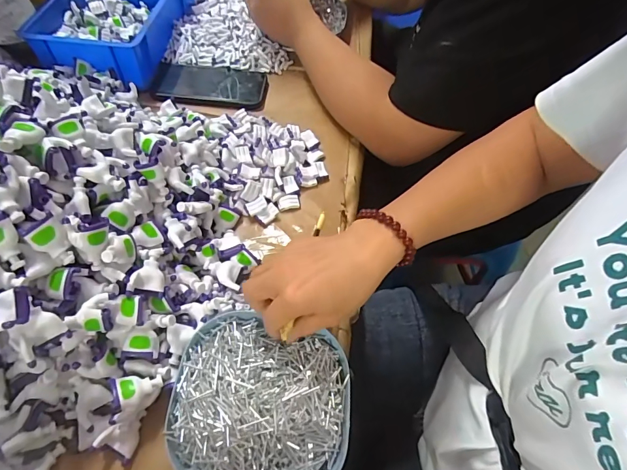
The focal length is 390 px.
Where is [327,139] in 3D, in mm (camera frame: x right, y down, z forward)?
(17, -129, 527)

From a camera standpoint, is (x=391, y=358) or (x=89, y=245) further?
(x=391, y=358)

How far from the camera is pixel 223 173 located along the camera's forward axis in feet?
1.48

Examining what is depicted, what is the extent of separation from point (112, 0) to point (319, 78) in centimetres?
43.1

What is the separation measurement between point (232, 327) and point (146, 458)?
0.415 feet

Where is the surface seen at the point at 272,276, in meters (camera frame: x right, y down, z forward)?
(-0.034, 0.033, 0.309)

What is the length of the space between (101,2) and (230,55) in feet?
0.90

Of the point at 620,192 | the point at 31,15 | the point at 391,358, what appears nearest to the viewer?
the point at 620,192

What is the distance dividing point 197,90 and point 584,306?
1.748 feet

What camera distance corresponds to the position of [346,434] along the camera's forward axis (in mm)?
311

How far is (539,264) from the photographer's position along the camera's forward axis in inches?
9.61

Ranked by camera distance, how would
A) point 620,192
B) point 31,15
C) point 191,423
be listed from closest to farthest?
point 620,192
point 191,423
point 31,15

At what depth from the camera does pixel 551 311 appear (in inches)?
8.94

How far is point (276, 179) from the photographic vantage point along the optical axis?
46.4 cm

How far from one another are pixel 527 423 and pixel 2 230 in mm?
383

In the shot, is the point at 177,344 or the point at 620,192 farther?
the point at 177,344

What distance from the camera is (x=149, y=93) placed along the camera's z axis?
563 millimetres

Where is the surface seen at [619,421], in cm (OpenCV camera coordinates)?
(13.5, 8.3, 18.6)

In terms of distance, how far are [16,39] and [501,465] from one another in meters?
0.78

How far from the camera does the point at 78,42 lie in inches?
20.54

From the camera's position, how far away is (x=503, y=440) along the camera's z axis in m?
0.30

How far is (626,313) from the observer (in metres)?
0.19

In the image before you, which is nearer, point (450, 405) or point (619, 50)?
point (619, 50)
